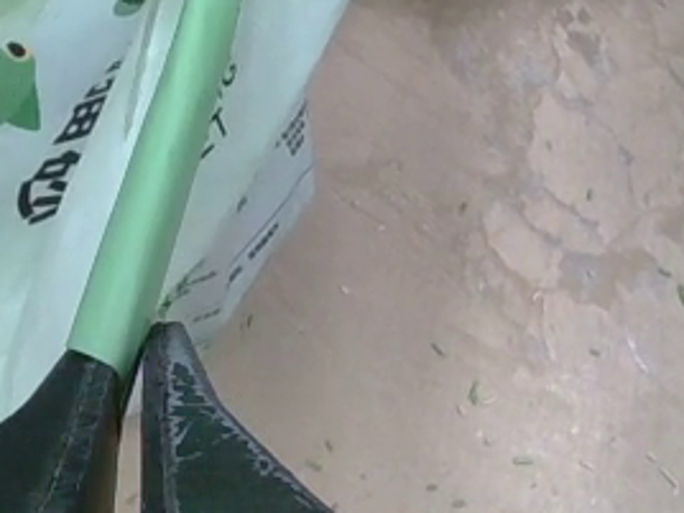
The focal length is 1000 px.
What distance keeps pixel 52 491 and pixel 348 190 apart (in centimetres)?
37.7

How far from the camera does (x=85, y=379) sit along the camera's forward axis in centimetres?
11.7

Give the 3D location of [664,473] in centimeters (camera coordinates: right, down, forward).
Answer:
(12.8, 8.6, 43.0)

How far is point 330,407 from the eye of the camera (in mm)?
413

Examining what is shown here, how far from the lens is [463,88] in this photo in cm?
49.2

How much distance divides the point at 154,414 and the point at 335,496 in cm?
30.2

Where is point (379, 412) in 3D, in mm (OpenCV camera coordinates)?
(14, 63, 416)

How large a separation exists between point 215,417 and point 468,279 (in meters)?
0.350

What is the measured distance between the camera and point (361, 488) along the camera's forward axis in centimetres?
40.2

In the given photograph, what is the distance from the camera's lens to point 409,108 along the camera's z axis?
0.481 m

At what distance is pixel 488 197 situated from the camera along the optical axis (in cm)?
46.8

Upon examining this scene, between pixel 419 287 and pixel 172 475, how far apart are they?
1.172 ft

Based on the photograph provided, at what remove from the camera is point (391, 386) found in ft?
1.383

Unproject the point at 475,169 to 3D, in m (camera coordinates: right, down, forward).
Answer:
(0.061, -0.041, 0.474)

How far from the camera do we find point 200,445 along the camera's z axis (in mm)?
98

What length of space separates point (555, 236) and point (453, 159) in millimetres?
57

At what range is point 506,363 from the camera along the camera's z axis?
1.431 ft

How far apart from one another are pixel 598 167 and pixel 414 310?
0.121m
